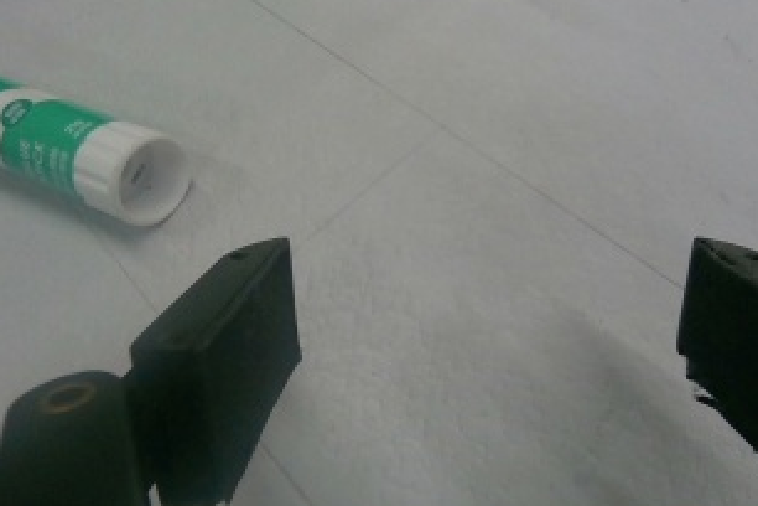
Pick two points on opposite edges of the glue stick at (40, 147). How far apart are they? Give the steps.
True size ≈ 2.3 cm
Endpoints: (28, 178), (60, 100)
Apparent size = sqrt((60 - 28)^2 + (178 - 100)^2) = 84 px
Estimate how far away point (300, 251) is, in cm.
14.7
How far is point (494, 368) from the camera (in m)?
0.13
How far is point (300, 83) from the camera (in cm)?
17.8
